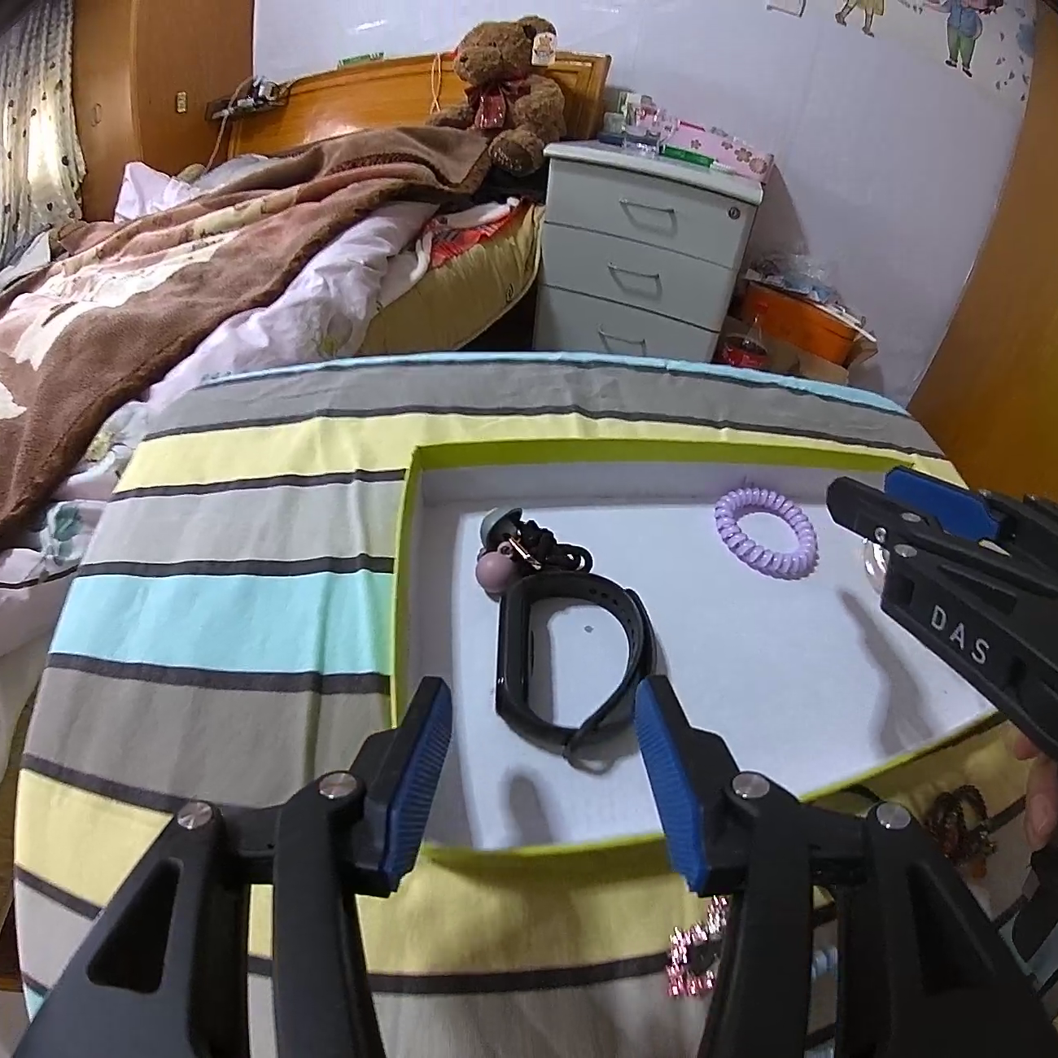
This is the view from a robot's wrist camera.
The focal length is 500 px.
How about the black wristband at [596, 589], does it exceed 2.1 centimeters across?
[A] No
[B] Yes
B

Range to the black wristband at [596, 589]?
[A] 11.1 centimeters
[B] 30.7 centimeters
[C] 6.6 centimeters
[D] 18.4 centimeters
D

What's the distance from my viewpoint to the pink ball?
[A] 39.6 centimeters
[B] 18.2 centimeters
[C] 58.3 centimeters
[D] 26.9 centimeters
B

